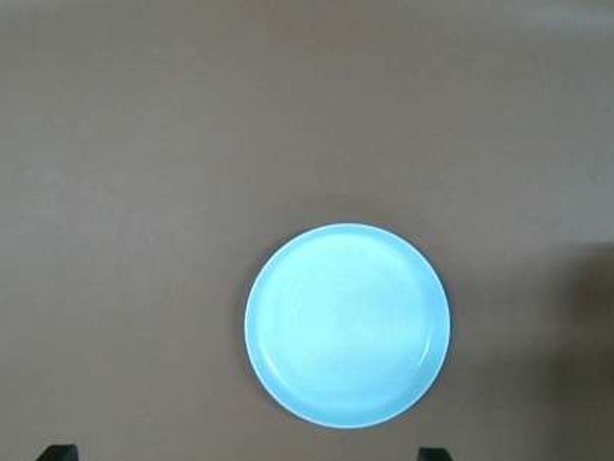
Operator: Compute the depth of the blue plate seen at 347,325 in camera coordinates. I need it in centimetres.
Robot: About 53.0 cm.
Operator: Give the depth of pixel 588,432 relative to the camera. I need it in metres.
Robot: Somewhere near 0.538 m.
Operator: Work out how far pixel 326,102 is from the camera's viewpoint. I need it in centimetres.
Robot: Depth: 54.4 cm.
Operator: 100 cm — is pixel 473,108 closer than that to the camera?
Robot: yes
